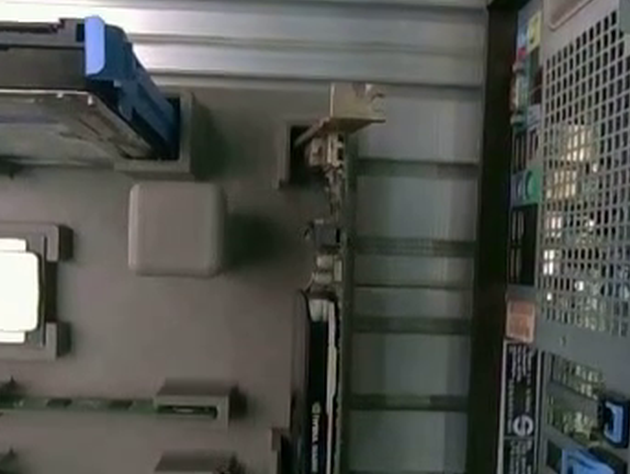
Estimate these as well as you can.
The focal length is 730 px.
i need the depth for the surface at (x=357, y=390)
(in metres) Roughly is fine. 0.37 m
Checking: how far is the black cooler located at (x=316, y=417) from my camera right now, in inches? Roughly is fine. 11 in
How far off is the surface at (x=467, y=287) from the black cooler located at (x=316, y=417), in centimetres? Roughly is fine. 12 cm
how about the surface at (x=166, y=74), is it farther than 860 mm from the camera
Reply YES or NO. NO
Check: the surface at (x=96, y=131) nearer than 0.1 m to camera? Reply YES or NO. NO
